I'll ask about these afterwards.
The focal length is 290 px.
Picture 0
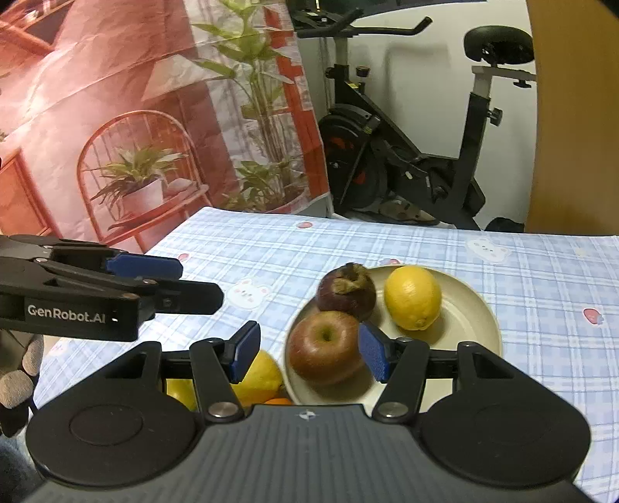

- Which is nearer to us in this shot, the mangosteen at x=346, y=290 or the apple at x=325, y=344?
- the apple
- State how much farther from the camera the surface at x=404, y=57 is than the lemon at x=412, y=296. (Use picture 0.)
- The surface at x=404, y=57 is farther by 0.696 m.
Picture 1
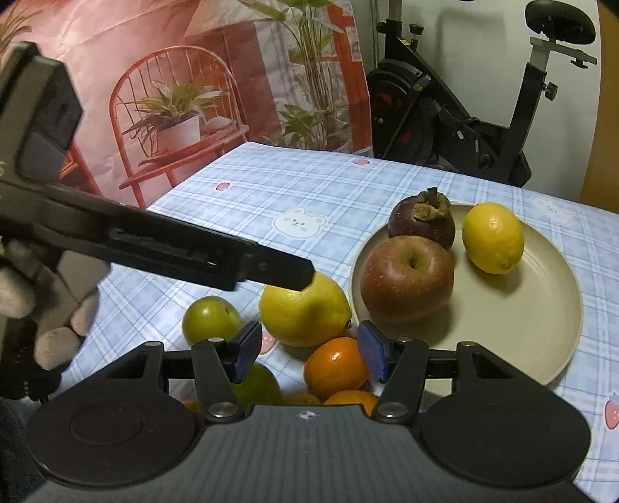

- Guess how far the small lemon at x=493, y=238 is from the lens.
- 0.180 m.
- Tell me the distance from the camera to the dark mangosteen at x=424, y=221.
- Approximately 0.202 m.
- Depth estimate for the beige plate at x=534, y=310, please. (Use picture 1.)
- I'd say 0.170 m.
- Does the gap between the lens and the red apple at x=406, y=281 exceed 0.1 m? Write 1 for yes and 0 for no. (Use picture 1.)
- 1
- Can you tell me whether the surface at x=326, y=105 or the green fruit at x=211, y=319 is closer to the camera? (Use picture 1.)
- The green fruit at x=211, y=319 is in front.
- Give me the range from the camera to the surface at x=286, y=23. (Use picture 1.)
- Depth: 0.686 m.
